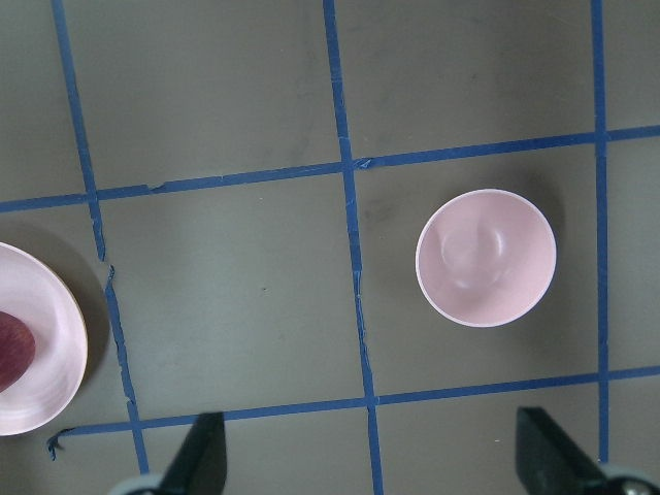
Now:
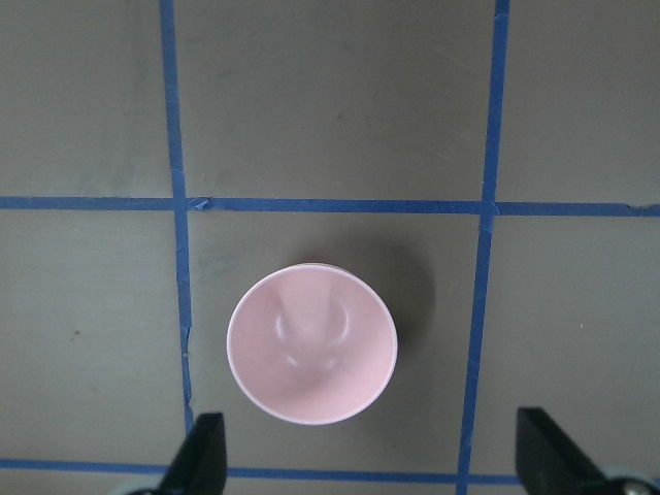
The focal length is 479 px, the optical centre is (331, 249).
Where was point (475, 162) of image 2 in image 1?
[587, 99]
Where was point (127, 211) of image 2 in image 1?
[304, 178]
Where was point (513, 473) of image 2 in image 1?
[645, 366]
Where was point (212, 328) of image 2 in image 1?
[379, 269]
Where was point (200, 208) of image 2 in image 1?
[365, 167]
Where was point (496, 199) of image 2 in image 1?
[607, 128]
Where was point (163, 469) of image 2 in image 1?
[343, 403]
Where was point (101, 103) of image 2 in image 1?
[279, 90]
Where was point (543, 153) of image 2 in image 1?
[641, 85]
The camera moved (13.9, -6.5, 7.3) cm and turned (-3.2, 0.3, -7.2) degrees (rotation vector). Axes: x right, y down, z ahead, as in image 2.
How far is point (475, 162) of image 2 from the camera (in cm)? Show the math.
Same point in image 1: (587, 99)
Lens distortion: small
Corrected for the turn = (587, 99) rotated by (3.2, -0.3, 7.2) degrees = (607, 104)
Shift in x = 607 - 475 = 132 px
Pixels from centre = 607 - 331 = 276 px
Depth = (focal length × move right - pixels from centre × move ahead) / shift = (479 × 13.9 - 276 × 7.3) / 132 = (6658.1 - 2014.8) / 132 = 4643.3 / 132 = 35.2 cm
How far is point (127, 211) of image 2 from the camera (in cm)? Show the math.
Same point in image 1: (304, 178)
Lens distortion: small
Corrected for the turn = (304, 178) rotated by (3.2, -0.3, 7.2) degrees = (312, 147)
Shift in x = 312 - 127 = 185 px
Pixels from centre = 312 - 331 = -19 px
Depth = (focal length × move right - pixels from centre × move ahead) / shift = (479 × 13.9 - (-19) × 7.3) / 185 = (6658.1 - (-138.7)) / 185 = 6796.8 / 185 = 36.7 cm
